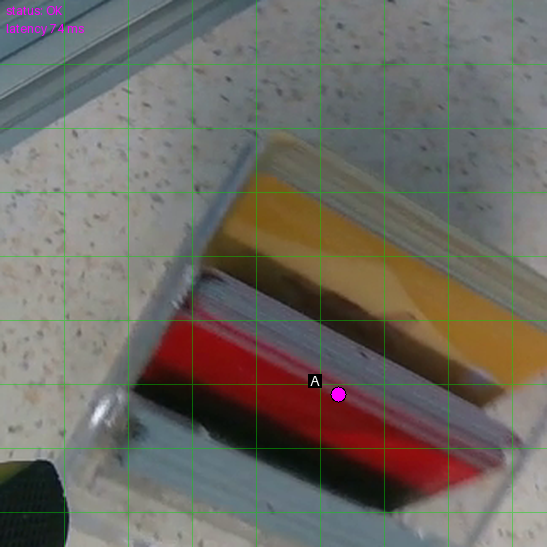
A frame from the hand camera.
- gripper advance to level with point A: 0.052 m
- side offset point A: 0.010 m left
